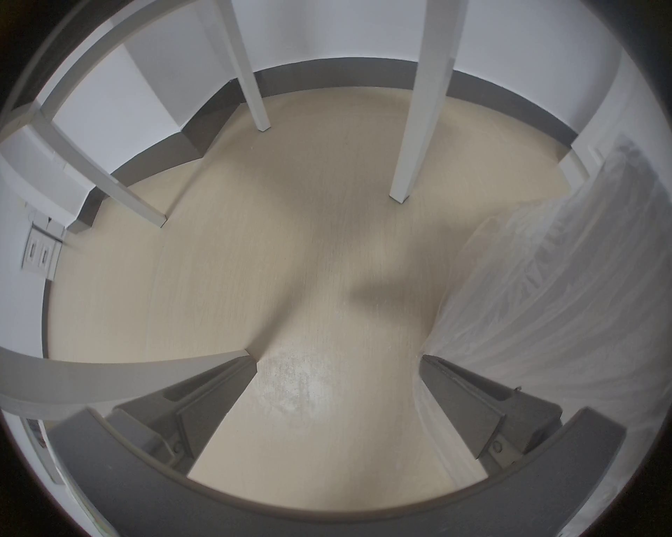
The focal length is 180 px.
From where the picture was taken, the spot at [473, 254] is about twenty-three centimetres away.
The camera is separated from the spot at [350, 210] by twenty-seven centimetres.
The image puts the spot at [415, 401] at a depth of eighteen centimetres.
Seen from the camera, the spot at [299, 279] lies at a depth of twenty-four centimetres.
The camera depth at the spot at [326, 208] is twenty-seven centimetres.
